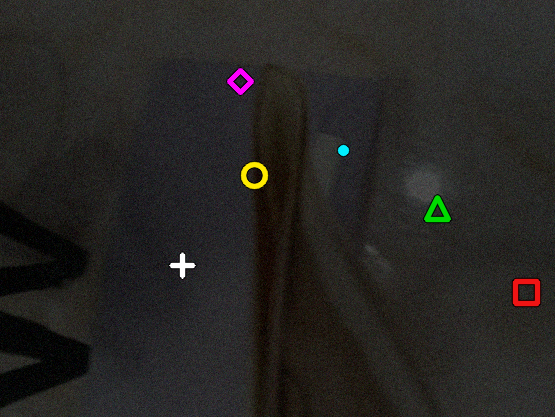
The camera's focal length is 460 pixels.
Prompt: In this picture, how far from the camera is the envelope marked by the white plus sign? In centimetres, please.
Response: About 20.8 centimeters

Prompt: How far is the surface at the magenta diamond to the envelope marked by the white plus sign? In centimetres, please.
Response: About 8.9 centimeters

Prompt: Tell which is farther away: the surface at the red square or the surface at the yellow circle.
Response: The surface at the yellow circle

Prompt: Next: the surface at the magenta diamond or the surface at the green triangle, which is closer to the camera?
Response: The surface at the green triangle

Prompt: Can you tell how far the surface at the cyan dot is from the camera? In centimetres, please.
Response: About 19.4 centimeters

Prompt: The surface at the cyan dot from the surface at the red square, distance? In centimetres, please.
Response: About 9.4 centimeters

